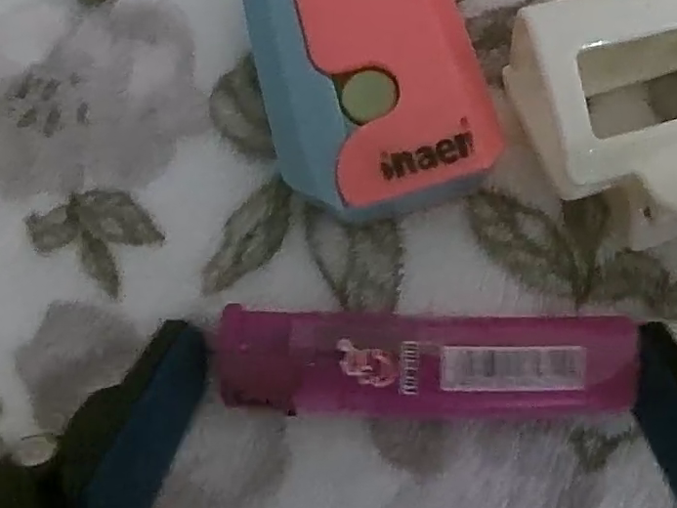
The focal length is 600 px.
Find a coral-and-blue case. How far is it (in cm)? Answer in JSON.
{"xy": [374, 74], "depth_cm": 11.3}
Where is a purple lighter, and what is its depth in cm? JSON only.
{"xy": [428, 367], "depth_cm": 10.5}
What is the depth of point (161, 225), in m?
0.123
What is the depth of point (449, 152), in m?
0.106
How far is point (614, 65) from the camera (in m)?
0.124
